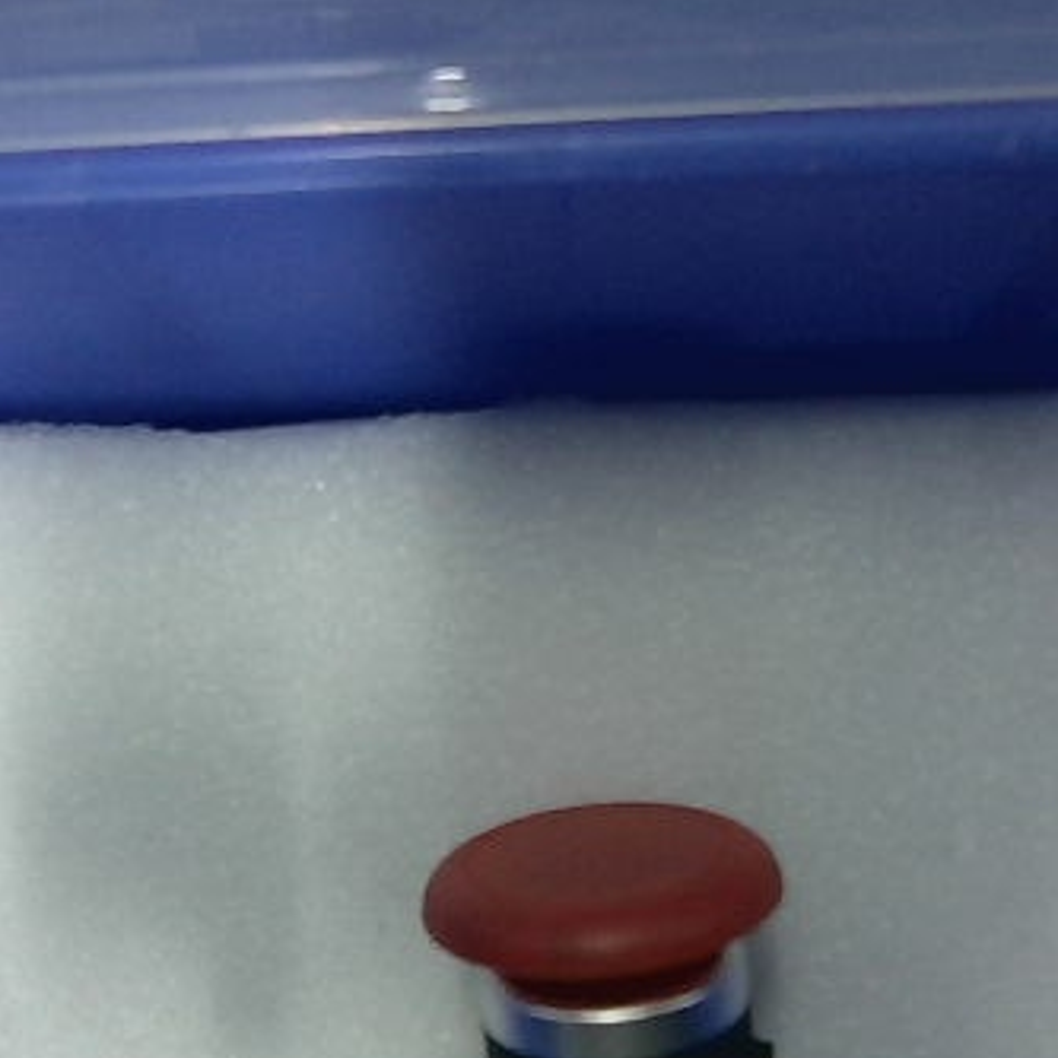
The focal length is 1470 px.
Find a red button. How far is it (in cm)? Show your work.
Location: (592, 903)
Edges: (427, 905), (776, 905)
Size in the image = 776 − 427 = 349 px
Real size ≈ 3.6 cm
Depth = focal length × real size ÷ size in the image = 1470 × 3.6 ÷ 349 = 15.2 cm
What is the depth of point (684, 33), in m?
0.136
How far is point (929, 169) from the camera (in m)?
0.134
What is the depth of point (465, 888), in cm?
15.6
